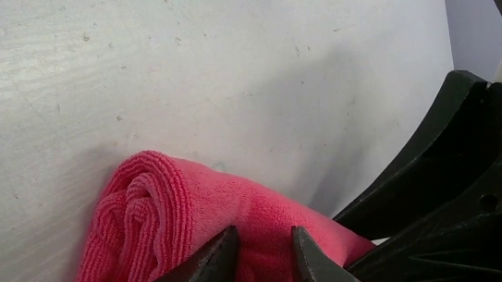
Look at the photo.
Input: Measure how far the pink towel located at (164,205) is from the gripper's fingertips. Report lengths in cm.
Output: about 4.4 cm
